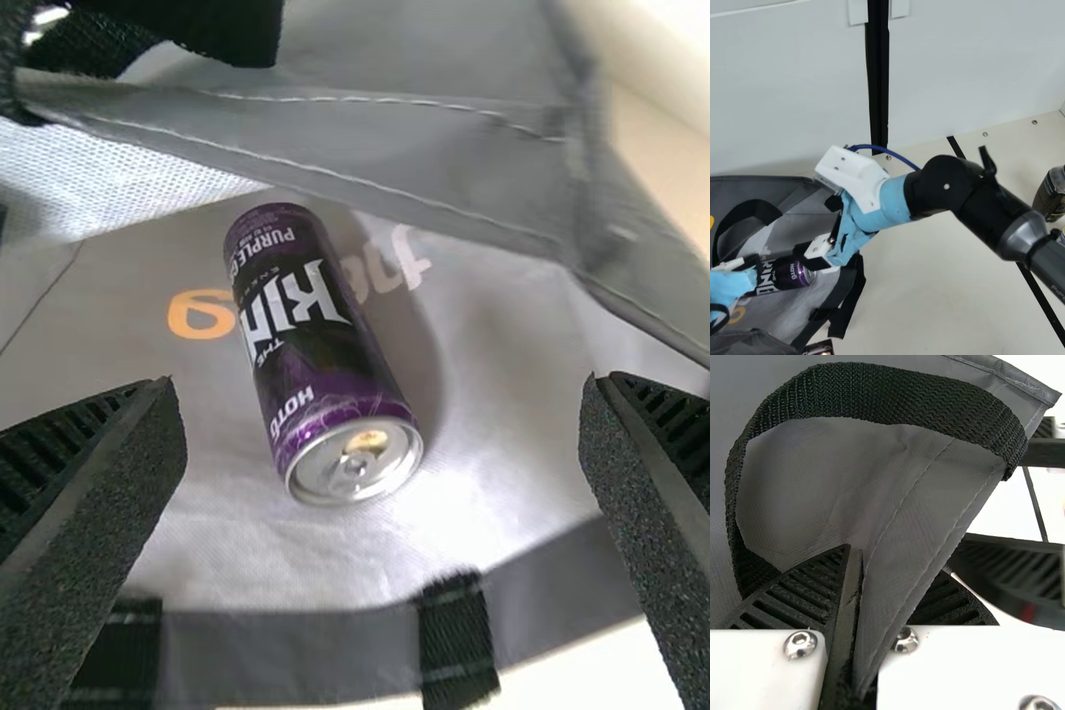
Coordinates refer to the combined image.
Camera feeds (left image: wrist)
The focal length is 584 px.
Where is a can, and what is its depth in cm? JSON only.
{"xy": [313, 348], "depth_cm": 24.1}
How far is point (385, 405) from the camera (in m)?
0.230
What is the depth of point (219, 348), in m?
0.323
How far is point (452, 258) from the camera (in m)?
0.352
